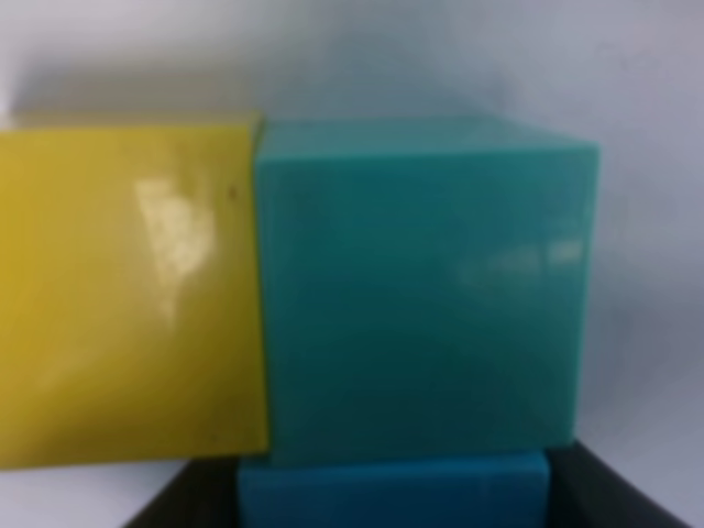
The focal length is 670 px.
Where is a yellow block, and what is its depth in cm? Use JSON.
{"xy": [130, 329], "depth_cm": 8.5}
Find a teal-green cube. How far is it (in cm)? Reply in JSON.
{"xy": [424, 242], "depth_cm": 8.3}
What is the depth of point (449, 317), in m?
0.086
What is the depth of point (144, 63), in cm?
10.7
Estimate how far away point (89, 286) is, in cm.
8.3
